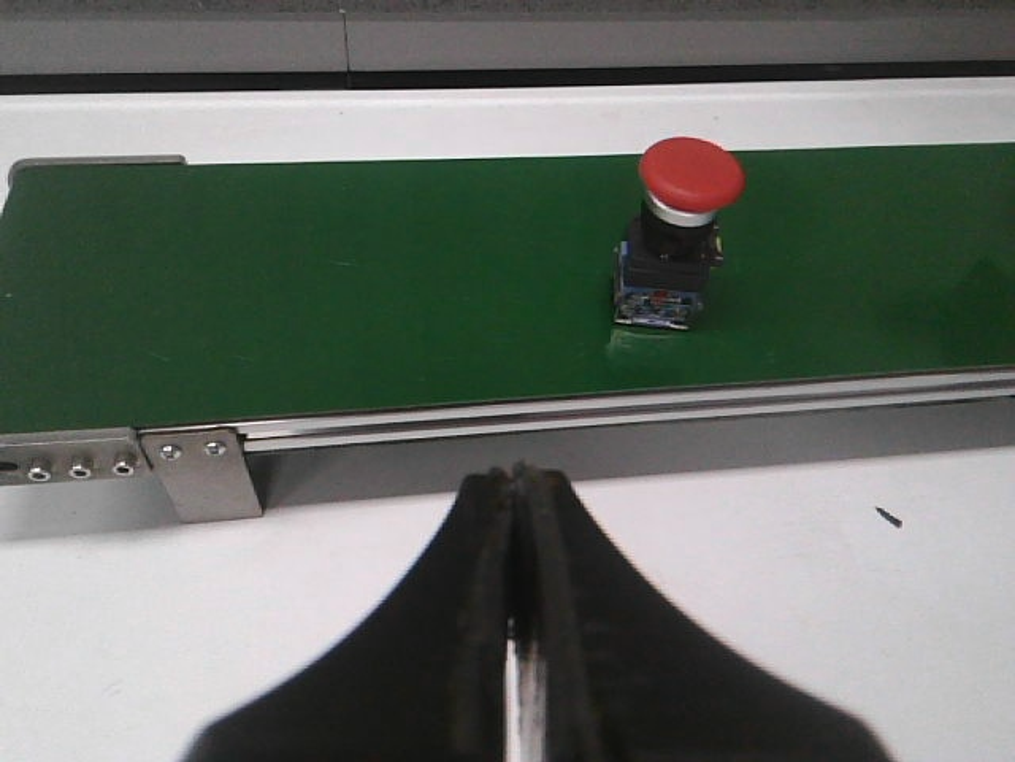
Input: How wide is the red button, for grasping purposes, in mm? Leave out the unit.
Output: 38
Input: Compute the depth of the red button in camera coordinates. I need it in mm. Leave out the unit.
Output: 286
